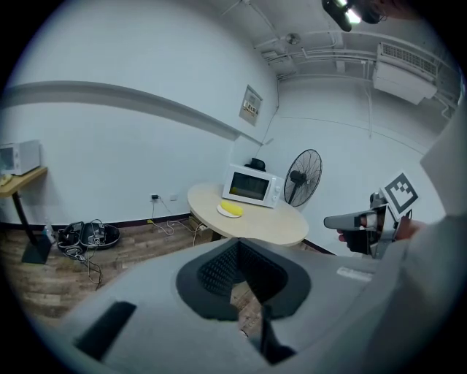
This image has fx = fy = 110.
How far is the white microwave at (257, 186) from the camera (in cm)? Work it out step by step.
Real span ≈ 41.5 cm
Opposite edges: (225, 180), (280, 191)
Span in pixels = √((280 − 225)² + (191 − 180)²) = 56 px
Distance from the camera = focal length × real span ÷ span in pixels = 110 × 41.5 ÷ 56 = 81.5 cm
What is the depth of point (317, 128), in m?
1.465
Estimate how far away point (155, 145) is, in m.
0.990
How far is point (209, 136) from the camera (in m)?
1.411
